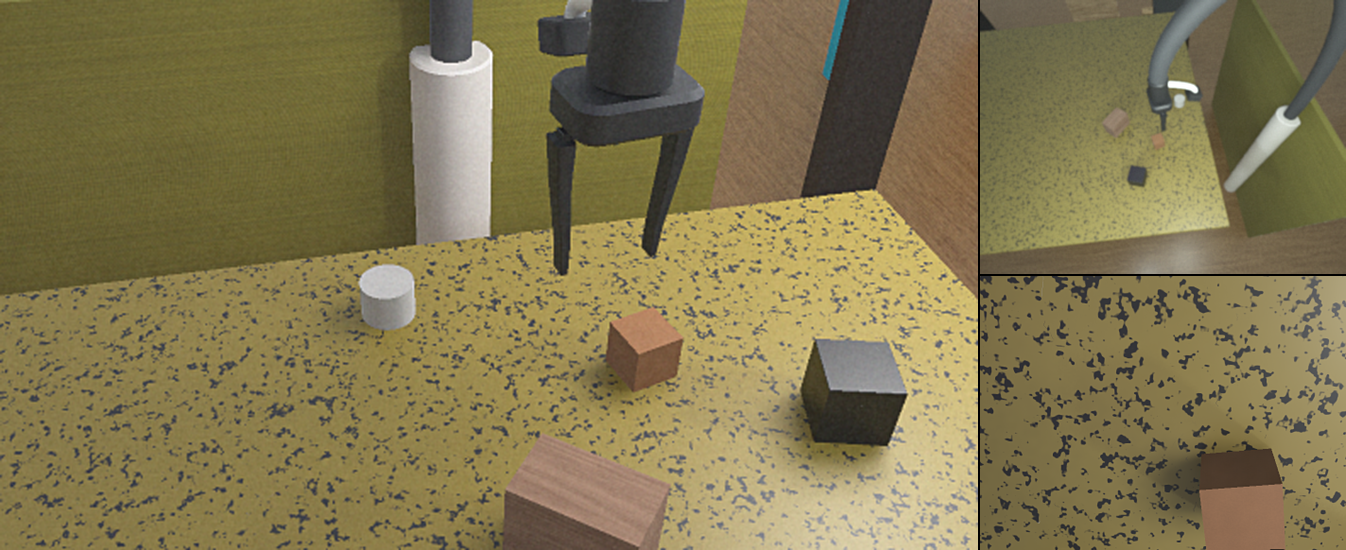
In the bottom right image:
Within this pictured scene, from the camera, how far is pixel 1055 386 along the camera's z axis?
21.5 cm

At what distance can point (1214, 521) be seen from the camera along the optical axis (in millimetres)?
188

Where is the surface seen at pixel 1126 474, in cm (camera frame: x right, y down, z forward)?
(-2.0, 3.4, 22.8)

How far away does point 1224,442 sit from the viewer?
21.4cm

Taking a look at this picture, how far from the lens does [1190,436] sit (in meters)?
0.215

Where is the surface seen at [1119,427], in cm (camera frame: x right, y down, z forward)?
(-2.3, 0.8, 21.8)

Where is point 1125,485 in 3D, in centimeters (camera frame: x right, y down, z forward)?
(-2.1, 4.0, 23.0)

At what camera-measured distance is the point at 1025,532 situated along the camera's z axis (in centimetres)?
24.8

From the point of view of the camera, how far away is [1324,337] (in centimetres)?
18.9

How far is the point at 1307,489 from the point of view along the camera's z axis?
21.8 cm

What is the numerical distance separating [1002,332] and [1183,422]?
0.100m

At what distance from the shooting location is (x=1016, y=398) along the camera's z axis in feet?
0.719

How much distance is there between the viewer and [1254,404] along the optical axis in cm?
20.5
